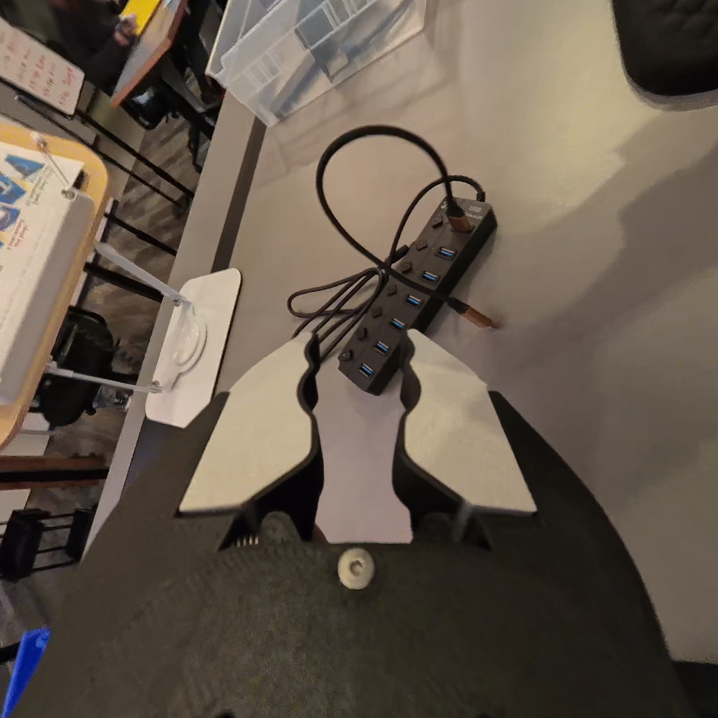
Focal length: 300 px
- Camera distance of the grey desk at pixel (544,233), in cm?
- 21.9 cm from the camera.
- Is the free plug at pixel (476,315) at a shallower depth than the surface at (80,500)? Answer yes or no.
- yes
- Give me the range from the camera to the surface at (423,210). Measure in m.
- I'd estimate 0.283 m.
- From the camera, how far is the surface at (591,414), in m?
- 0.178 m from the camera.
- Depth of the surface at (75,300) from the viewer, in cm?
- It's about 350.0 cm away.
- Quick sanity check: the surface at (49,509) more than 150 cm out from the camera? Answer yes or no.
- yes
